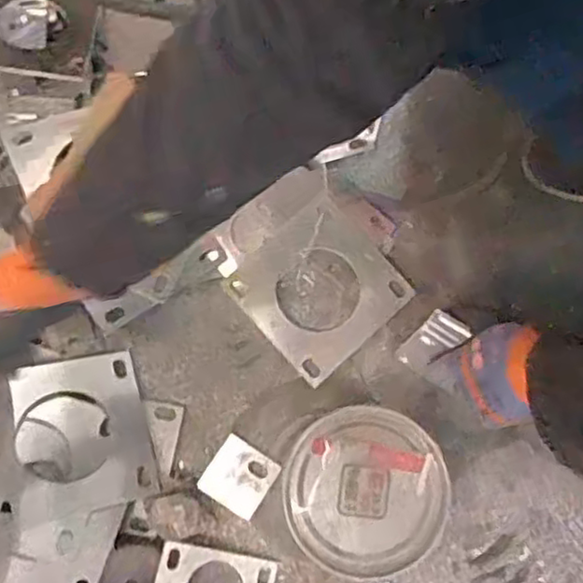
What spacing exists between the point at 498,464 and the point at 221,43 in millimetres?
560

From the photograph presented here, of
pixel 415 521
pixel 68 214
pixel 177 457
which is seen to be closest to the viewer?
pixel 68 214

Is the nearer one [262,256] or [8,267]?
[8,267]

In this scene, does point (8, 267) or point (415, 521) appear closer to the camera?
point (8, 267)

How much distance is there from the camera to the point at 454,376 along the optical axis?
62.2cm

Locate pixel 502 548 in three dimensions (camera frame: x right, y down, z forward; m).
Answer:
(0.230, 0.281, 0.729)

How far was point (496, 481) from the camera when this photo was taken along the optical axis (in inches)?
29.06

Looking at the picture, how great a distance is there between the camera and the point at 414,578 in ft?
2.38

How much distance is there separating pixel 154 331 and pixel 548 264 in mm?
467

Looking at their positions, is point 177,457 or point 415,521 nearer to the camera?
point 415,521

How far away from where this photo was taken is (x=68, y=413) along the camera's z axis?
734 millimetres

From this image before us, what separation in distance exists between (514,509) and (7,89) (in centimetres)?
74.6

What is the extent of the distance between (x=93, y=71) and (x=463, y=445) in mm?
621

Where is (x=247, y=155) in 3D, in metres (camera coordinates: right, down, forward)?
(-0.027, -0.083, 0.417)

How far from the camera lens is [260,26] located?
1.229ft

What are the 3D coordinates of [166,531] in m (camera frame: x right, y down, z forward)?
(-0.131, 0.252, 0.719)

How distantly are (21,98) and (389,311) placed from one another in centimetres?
49.1

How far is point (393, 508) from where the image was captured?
675mm

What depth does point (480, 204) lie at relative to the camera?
793 mm

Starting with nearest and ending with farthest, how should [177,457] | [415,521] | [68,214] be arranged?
[68,214] < [415,521] < [177,457]

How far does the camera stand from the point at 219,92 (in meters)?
0.39

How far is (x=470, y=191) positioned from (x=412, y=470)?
33.2cm

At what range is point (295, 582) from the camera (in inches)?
28.42
